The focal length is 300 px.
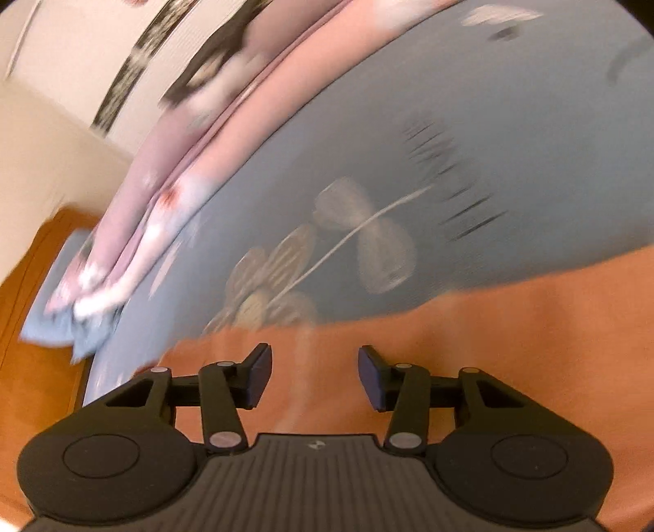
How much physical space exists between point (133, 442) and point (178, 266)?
1.729 feet

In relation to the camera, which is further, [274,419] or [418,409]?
[274,419]

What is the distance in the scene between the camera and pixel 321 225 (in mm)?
239

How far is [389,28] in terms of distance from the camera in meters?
0.335

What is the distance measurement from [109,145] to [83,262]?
1814 millimetres

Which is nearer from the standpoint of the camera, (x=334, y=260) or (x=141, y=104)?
(x=334, y=260)

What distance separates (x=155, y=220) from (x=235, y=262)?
1.415 feet

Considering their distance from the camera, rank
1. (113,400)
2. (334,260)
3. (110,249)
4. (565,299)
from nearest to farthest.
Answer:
(113,400) < (565,299) < (334,260) < (110,249)

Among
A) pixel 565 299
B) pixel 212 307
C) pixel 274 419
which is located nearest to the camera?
pixel 565 299

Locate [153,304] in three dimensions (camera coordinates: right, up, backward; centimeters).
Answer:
(-33.1, -4.5, -54.8)

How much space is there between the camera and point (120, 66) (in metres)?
1.389

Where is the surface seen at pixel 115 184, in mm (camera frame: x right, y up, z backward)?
(-1523, 728, -1830)

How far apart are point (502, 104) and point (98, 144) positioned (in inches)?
108.04

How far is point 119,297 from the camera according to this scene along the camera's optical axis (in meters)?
0.839

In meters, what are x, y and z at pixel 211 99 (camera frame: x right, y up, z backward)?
(-0.188, 0.319, -0.443)

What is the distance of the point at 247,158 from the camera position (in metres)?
0.527

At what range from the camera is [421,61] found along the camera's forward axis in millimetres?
258

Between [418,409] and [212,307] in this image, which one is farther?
[212,307]

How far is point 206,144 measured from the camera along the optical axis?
511 mm

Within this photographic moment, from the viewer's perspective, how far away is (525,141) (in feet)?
0.432

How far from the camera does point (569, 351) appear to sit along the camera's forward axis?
0.256 feet

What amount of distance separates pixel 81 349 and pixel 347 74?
51.21 inches

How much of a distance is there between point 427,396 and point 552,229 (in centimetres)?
9.7
